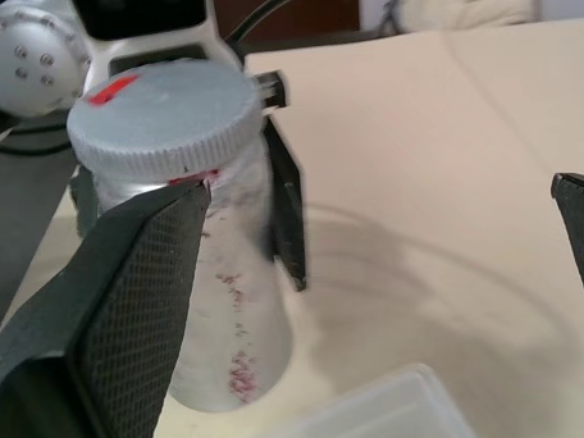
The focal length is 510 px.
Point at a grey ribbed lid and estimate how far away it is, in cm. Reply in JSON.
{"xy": [167, 121], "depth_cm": 13.3}
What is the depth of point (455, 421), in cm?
24.7
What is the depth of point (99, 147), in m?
0.124
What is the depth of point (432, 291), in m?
0.321
